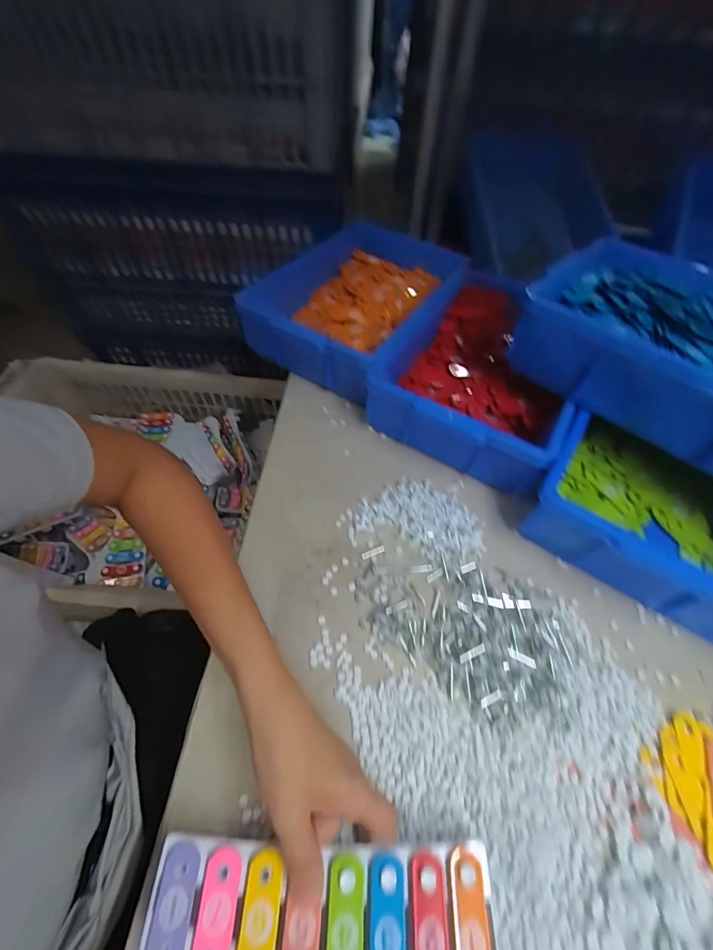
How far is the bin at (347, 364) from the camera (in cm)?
61.6
